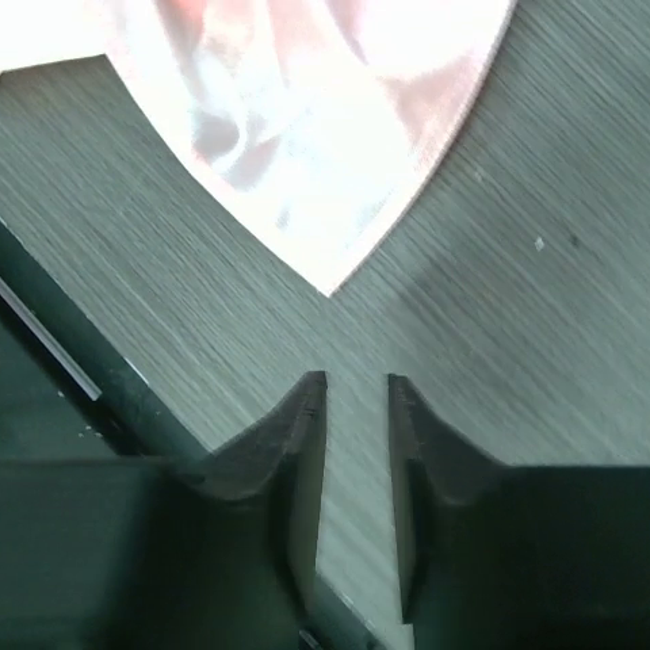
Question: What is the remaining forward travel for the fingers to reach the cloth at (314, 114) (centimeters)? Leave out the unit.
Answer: 11.6

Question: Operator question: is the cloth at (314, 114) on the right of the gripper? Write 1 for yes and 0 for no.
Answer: 0

